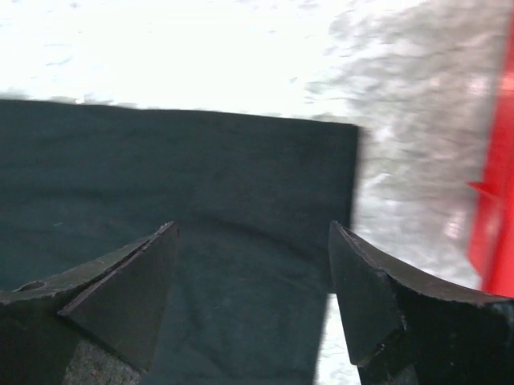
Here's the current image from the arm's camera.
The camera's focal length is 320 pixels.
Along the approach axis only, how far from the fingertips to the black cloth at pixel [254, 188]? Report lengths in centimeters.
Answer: 8.0
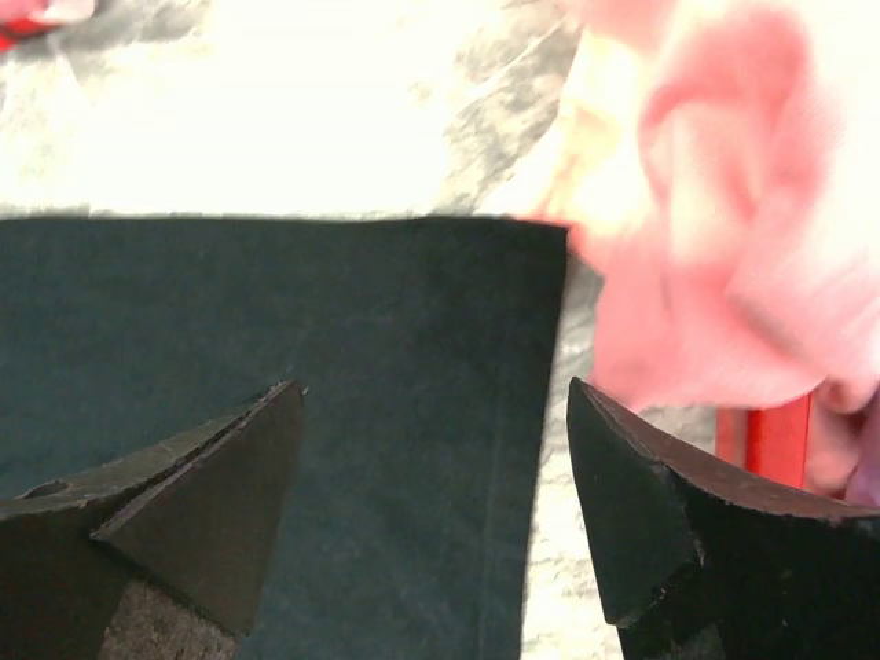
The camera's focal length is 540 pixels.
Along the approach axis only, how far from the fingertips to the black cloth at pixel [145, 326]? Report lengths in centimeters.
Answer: 6.4
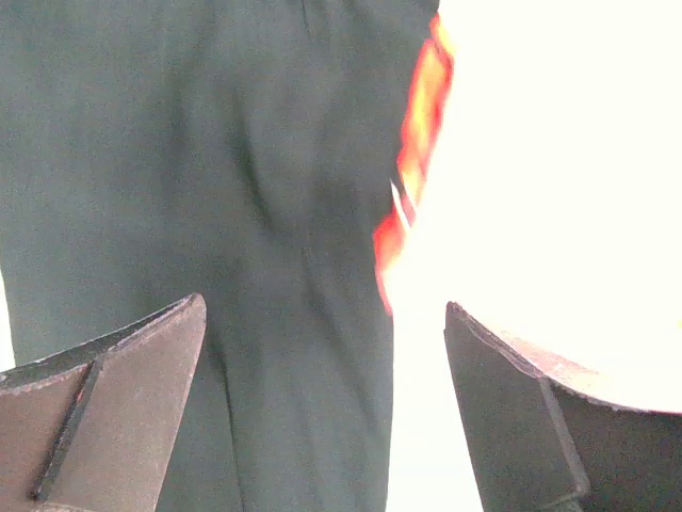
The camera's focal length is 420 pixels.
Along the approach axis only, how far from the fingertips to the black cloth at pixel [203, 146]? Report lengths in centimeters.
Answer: 11.4
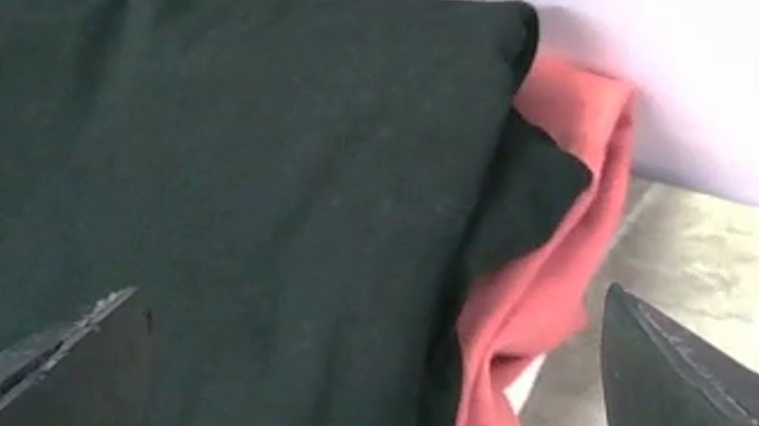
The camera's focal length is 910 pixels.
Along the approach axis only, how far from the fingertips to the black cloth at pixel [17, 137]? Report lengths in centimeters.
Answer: 10.5
